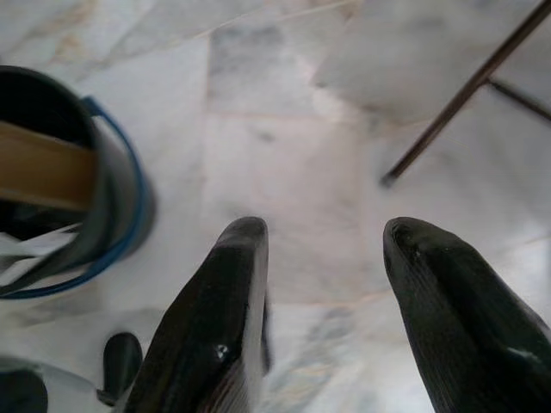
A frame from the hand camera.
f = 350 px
What's the as-the-crow-flies distance from pixel (309, 280) to pixel (325, 232)? Answer in cm. Digits only. 9.8
Quick one: depth of pixel (349, 212)? Answer in cm. Digits only. 68.0
need distance pixel (404, 15) to pixel (349, 212)
Answer in cm. Digits only. 53.4
How much distance lies between pixel (350, 248) and pixel (305, 240), point to point? Answer in cm. Digits only. 8.9
